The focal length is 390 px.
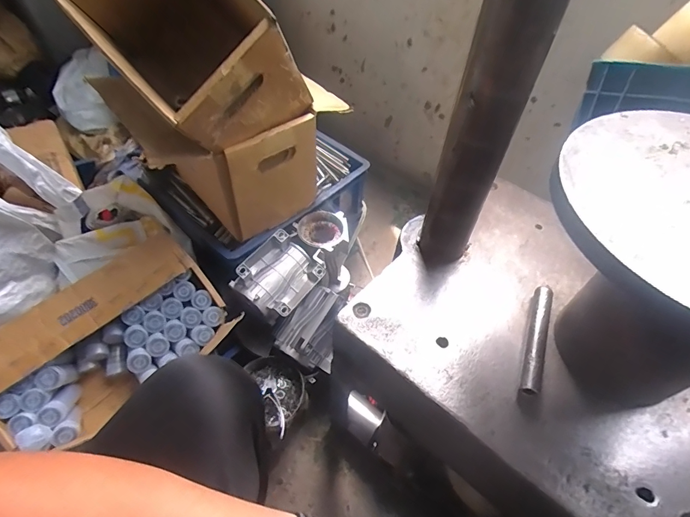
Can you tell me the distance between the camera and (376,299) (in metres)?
0.493

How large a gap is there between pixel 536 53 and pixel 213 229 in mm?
622

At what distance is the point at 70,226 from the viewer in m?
0.810

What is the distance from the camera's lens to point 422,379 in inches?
16.80

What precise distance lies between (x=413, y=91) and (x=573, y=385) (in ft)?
3.066

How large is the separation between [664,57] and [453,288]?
1.723 ft

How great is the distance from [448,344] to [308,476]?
0.479m

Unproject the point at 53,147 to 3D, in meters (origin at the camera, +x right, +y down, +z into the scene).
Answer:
(-0.683, -0.261, 0.914)

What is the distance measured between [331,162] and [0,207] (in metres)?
0.625

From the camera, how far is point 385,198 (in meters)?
1.216

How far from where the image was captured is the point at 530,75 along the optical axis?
339 mm

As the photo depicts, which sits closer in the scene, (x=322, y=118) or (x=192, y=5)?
(x=192, y=5)

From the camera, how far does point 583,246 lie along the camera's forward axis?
0.308 meters

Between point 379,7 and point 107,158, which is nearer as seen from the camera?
point 107,158

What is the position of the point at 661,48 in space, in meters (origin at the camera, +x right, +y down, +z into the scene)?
(0.504, -0.334, 0.622)

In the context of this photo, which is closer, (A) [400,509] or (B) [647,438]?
(B) [647,438]

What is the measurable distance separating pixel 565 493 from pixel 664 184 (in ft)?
0.954

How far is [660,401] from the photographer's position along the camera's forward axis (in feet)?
1.342

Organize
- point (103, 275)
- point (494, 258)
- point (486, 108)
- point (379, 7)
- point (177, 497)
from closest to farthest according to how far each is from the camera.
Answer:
point (177, 497) < point (486, 108) < point (494, 258) < point (103, 275) < point (379, 7)

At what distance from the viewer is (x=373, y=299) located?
1.618 feet

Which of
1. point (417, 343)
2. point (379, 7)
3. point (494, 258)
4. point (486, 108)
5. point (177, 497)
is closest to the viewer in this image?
point (177, 497)

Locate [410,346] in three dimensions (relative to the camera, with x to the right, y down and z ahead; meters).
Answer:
(0.076, 0.103, 0.454)

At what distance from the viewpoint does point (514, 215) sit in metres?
0.590
